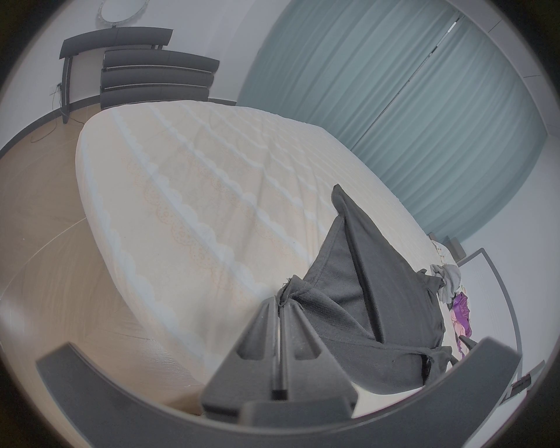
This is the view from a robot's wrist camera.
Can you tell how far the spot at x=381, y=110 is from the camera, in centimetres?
It's roughly 103 centimetres from the lens.

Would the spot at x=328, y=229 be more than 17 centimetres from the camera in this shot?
yes

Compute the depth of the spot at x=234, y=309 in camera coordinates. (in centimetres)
About 12 centimetres.

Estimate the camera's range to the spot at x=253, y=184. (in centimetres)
Estimated at 22 centimetres.

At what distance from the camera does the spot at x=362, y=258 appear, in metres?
Estimated at 0.22 metres.

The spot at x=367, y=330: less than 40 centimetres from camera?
yes

